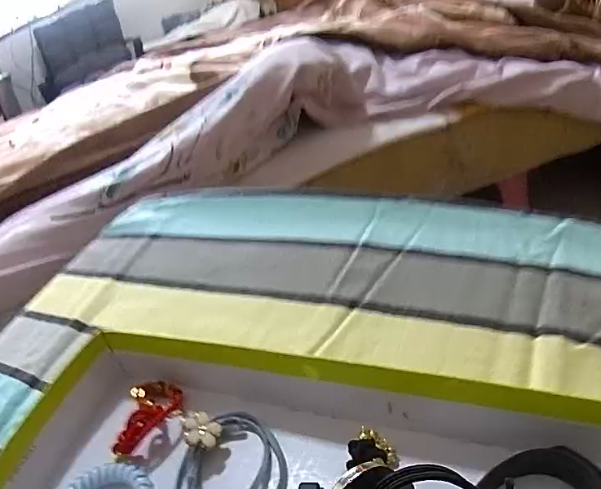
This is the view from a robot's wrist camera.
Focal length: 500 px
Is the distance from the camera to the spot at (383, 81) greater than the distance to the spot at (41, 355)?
Yes.

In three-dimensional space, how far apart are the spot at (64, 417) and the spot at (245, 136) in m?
0.553

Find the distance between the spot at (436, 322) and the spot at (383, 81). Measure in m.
0.709

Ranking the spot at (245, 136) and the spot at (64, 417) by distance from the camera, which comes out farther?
spot at (245, 136)

